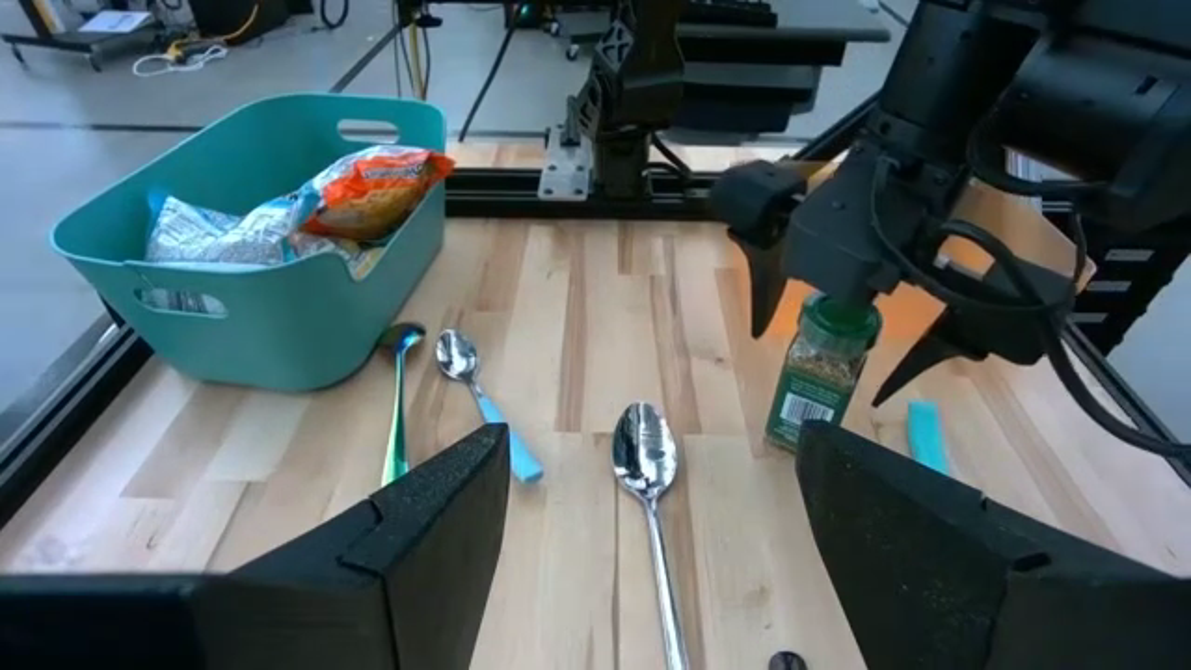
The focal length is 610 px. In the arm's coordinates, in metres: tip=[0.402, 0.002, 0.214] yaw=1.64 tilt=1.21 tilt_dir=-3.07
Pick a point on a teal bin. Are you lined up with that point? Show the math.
Teal bin: at (291, 341)
Going straight down, the gripper lands: below the image
Error right in the image ≈ -0.211 m
Error up in the image ≈ 0.222 m
Image right, in the arm's axes = (cos(yaw), sin(yaw)) = (cos(1.64), sin(1.64)) = (-0.069, 0.998)
Image up, in the arm's axes = (-sin(yaw), cos(yaw)) = (-0.998, -0.069)
Move = error right · image right + error up · image up = -0.211 · (-0.069, 0.998) + 0.222 · (-0.998, -0.069) = (-0.207, -0.226) m
Goal = tip + move = (0.402, 0.002) + (-0.207, -0.226) = (0.195, -0.224) m
Length of the move = √((-0.207)² + (-0.226)²) = 0.306 m
Lined up (within 0.02 m)? 0.306 ≥ 0.02, so no
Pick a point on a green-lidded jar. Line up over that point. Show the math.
Green-lidded jar: at (838, 326)
Going straight down, the gripper lands: below the image
Error right in the image ≈ 0.119 m
Error up in the image ≈ 0.184 m
Image right, in the arm's axes = (cos(yaw), sin(yaw)) = (cos(1.64), sin(1.64)) = (-0.069, 0.998)
Image up, in the arm's axes = (-sin(yaw), cos(yaw)) = (-0.998, -0.069)
Move = error right · image right + error up · image up = 0.119 · (-0.069, 0.998) + 0.184 · (-0.998, -0.069) = (-0.192, 0.106) m
Goal = tip + move = (0.402, 0.002) + (-0.192, 0.106) = (0.210, 0.108) m
Length of the move = √((-0.192)² + 0.106²) = 0.219 m
Already lined up (within 0.02 m)? 0.219 ≥ 0.02, so no
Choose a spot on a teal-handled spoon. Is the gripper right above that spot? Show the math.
Teal-handled spoon: at (402, 335)
Going straight down, the gripper lands: below the image
Error right in the image ≈ -0.162 m
Error up in the image ≈ 0.280 m
Image right, in the arm's axes = (cos(yaw), sin(yaw)) = (cos(1.64), sin(1.64)) = (-0.069, 0.998)
Image up, in the arm's axes = (-sin(yaw), cos(yaw)) = (-0.998, -0.069)
Move = error right · image right + error up · image up = -0.162 · (-0.069, 0.998) + 0.280 · (-0.998, -0.069) = (-0.268, -0.181) m
Goal = tip + move = (0.402, 0.002) + (-0.268, -0.181) = (0.134, -0.179) m
Length of the move = √((-0.268)² + (-0.181)²) = 0.323 m
Lined up (within 0.02 m)? 0.323 ≥ 0.02, so no
